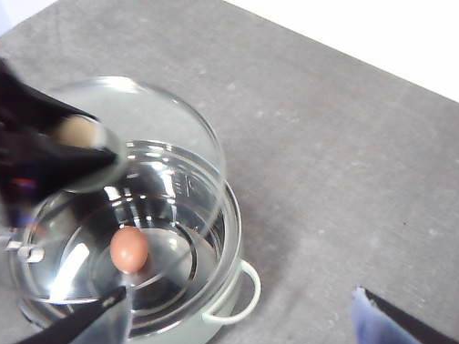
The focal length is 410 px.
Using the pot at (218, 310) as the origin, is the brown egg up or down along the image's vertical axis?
up

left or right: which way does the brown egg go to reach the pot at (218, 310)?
right

